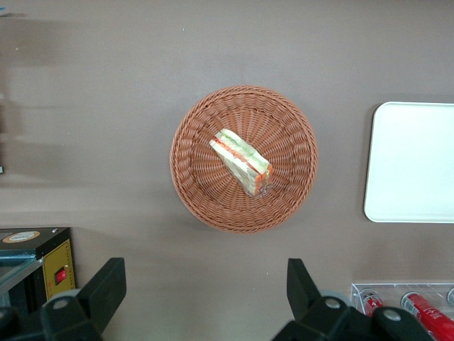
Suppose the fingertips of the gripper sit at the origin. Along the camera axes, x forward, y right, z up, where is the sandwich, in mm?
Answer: (338, 38, 77)
